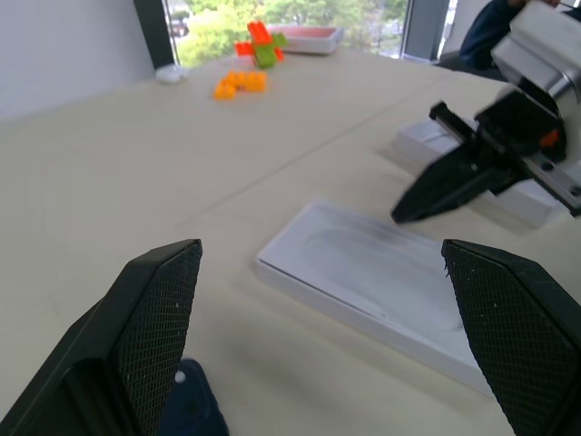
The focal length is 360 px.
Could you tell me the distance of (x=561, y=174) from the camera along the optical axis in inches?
7.64

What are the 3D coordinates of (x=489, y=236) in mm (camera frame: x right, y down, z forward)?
(157, 13, 280)

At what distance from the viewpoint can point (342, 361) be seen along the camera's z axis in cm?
21.0

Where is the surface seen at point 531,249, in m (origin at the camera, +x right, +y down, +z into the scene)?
(0.184, 0.022, 0.269)

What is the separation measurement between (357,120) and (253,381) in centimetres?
35.4

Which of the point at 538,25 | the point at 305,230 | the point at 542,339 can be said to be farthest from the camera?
the point at 305,230

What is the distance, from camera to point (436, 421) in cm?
18.3

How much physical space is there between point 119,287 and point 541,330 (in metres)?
0.079

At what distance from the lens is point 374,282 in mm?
248

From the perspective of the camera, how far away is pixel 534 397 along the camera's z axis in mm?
65

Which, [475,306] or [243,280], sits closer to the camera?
[475,306]

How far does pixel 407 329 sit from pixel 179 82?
0.540 metres

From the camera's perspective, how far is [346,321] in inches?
9.08

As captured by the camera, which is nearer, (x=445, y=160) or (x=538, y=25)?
(x=538, y=25)

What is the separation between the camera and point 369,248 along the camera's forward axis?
10.77 inches

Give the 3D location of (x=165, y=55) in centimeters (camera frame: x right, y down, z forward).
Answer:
(-27.6, -36.0, 76.0)

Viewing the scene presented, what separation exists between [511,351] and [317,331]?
0.163 meters

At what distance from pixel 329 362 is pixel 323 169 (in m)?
0.209

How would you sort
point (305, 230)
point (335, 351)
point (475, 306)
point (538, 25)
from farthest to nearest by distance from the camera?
1. point (305, 230)
2. point (335, 351)
3. point (538, 25)
4. point (475, 306)

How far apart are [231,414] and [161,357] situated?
13.8 centimetres

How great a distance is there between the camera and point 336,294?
241mm

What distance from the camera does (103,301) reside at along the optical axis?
0.212 feet

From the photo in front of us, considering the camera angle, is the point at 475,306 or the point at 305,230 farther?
the point at 305,230
